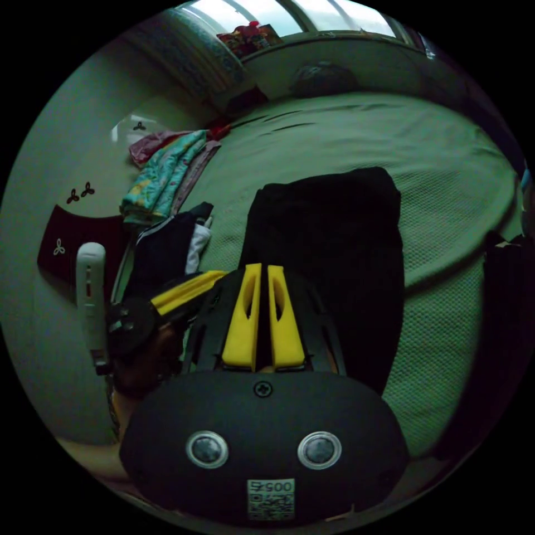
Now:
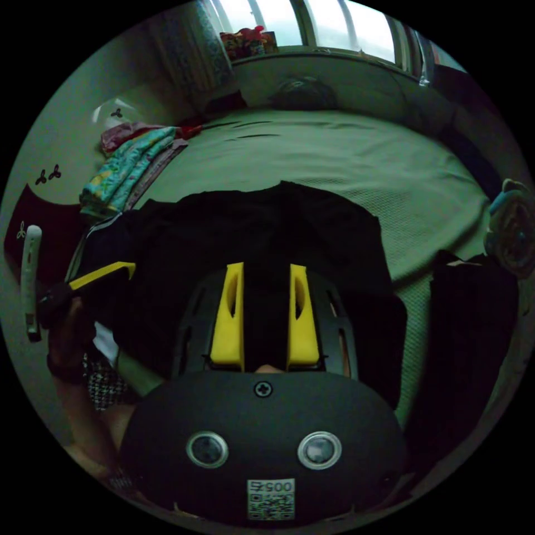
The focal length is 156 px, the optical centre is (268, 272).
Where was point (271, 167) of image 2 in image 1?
[319, 156]
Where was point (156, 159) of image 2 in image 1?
[193, 163]
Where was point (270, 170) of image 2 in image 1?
[318, 159]
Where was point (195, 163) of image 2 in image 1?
[236, 161]
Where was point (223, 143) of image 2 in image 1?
[259, 138]
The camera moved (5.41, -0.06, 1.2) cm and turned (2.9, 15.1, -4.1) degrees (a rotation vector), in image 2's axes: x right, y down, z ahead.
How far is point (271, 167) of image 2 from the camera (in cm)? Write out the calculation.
Same point in image 1: (319, 156)
Lens distortion: too large to triangulate
Depth ≈ 37.5 cm
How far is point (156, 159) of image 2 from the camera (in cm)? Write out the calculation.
Same point in image 1: (193, 163)
Lens distortion: too large to triangulate
Depth ≈ 52.4 cm
